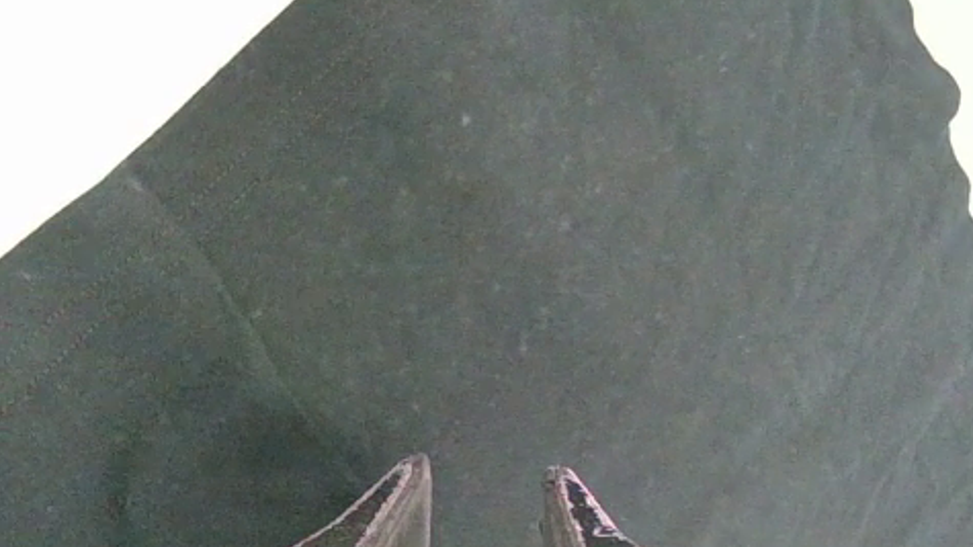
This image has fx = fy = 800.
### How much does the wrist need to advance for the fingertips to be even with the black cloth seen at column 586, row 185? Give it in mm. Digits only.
114

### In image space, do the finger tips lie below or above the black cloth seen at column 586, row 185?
Below.

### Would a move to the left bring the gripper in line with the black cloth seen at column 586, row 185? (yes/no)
No.

